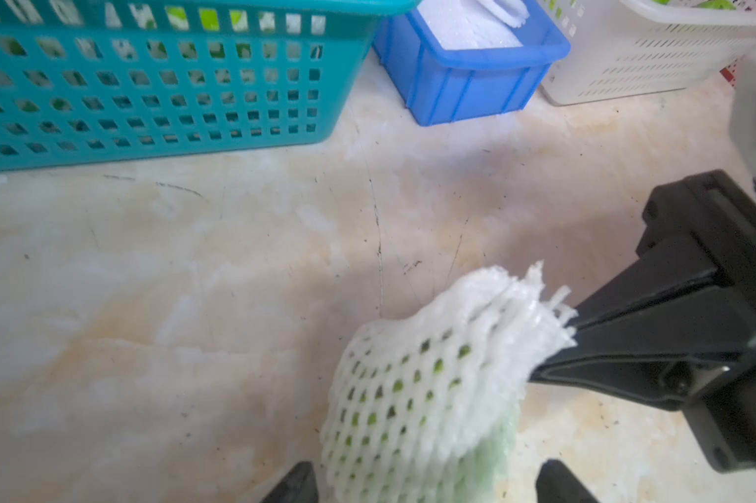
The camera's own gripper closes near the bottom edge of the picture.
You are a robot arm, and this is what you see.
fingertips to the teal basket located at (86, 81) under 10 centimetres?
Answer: No.
